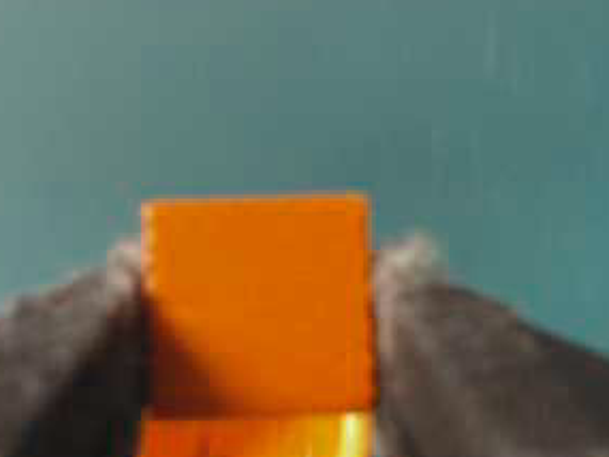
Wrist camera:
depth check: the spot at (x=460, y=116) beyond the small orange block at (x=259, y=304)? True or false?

True.

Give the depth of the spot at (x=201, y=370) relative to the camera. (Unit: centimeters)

15.4 cm.

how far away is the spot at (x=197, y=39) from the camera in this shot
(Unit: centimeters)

34.2 cm.

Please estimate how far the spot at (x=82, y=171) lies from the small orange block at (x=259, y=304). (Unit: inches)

7.2 in.

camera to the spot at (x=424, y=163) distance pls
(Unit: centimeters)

33.7 cm.

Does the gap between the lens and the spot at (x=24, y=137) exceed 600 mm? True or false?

False.

